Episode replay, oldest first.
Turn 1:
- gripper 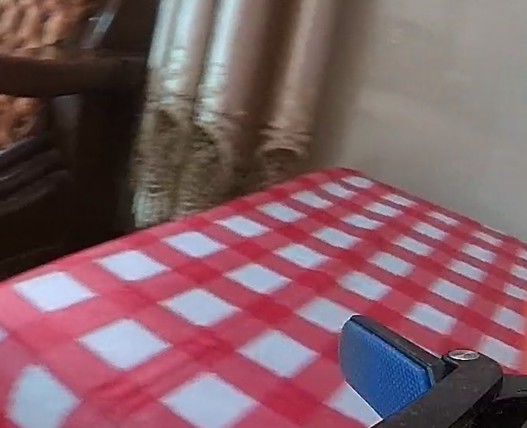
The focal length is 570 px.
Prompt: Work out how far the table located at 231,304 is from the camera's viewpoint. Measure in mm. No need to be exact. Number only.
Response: 332

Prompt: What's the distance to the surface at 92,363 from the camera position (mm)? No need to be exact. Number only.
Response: 247

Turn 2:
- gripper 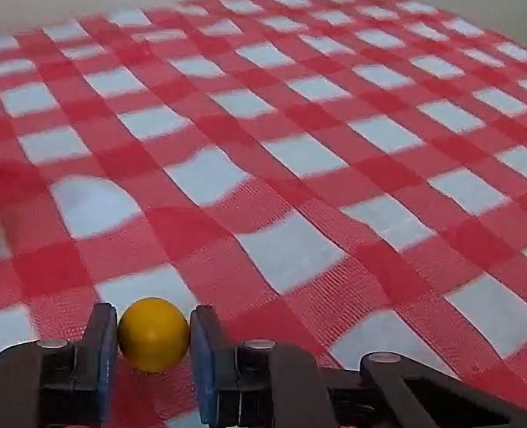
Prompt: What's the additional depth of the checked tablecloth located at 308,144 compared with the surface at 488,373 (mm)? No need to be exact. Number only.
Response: 119

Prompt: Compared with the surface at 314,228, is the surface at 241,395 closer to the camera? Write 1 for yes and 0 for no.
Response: 1

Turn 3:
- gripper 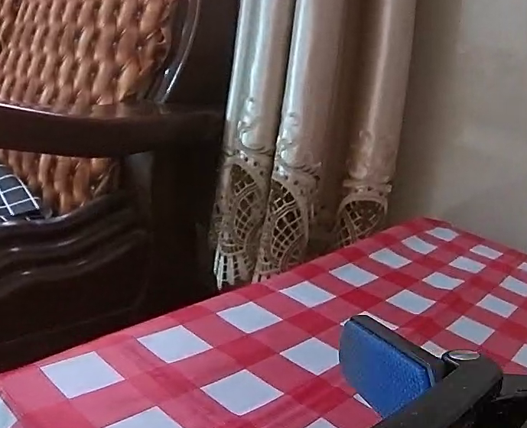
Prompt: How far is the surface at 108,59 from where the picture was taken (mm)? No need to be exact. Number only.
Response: 763

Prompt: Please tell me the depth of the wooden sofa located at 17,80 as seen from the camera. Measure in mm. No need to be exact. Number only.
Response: 907

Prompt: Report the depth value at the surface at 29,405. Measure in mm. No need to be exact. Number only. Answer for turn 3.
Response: 240

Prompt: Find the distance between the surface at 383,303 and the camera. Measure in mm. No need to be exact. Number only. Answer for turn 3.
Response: 417

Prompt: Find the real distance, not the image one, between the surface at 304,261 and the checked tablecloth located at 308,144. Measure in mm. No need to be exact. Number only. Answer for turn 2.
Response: 97

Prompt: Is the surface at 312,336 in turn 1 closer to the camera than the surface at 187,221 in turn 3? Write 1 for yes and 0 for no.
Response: 1

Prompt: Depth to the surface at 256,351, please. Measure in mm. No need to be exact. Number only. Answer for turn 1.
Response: 294

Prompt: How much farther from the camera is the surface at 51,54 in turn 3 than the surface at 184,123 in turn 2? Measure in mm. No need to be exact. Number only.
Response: 565

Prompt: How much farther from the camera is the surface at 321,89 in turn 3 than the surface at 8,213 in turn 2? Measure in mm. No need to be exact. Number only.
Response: 389

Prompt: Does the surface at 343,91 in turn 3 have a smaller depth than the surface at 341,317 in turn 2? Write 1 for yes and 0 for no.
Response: 0

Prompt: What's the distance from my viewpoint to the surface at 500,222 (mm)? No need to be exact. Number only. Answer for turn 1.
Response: 659

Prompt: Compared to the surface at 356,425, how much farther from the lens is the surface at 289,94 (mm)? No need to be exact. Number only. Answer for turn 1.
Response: 431

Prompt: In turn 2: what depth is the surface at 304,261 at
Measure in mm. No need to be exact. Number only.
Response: 205

